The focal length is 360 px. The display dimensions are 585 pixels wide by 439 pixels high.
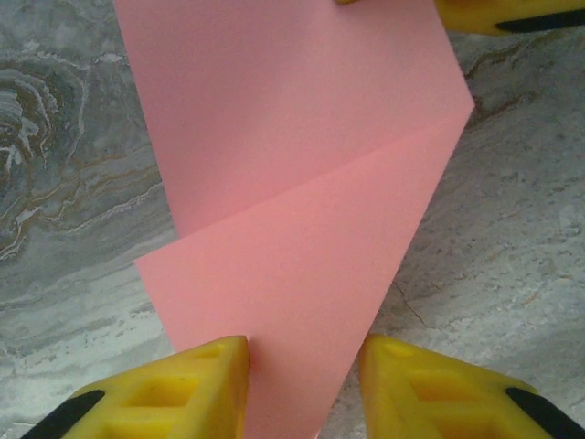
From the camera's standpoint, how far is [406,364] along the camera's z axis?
72mm

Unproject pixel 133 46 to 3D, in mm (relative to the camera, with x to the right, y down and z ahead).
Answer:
(-59, -63, 129)

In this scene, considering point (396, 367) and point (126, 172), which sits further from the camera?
point (126, 172)

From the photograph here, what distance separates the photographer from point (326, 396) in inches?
3.83

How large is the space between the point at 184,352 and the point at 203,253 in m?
0.038

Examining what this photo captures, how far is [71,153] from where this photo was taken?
0.430 feet

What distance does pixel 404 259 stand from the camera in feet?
0.376

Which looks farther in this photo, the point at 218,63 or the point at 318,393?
the point at 218,63

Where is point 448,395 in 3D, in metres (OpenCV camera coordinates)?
(0.030, 0.035, 0.071)

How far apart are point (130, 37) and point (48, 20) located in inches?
1.39

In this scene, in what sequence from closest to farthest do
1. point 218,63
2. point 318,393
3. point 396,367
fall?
1. point 396,367
2. point 318,393
3. point 218,63

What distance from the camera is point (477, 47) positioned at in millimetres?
114

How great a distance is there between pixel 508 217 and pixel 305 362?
0.251ft

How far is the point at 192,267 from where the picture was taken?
11.2 centimetres

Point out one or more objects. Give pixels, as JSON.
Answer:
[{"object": "paper", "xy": [292, 210]}]

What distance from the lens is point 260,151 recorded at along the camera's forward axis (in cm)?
11.3

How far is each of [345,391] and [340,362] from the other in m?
0.029

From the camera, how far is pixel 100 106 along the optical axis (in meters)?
0.130
